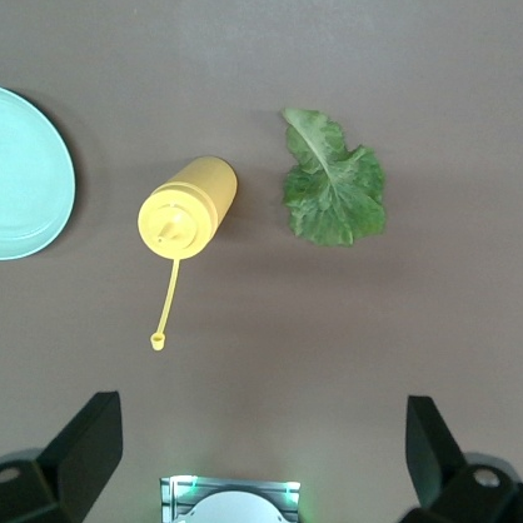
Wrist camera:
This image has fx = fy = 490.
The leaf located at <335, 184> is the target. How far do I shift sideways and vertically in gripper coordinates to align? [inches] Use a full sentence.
To center the leaf located at <335, 184> on the tool axis, the gripper moves 2.1 inches right and 2.6 inches up.
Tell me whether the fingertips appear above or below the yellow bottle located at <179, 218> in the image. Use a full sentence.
In the image, the fingertips are below the yellow bottle located at <179, 218>.
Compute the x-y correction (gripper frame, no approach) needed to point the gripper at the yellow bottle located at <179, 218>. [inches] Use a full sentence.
The in-plane displacement from the gripper axis to the yellow bottle located at <179, 218> amounts to 3.4 inches left and 1.7 inches up.
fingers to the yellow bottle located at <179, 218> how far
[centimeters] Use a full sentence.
The separation between the fingertips and the yellow bottle located at <179, 218> measures 25.6 centimeters.
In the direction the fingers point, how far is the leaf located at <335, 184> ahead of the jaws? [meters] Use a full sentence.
The remaining forward travel before the fingers are even with the leaf located at <335, 184> is 0.390 meters.
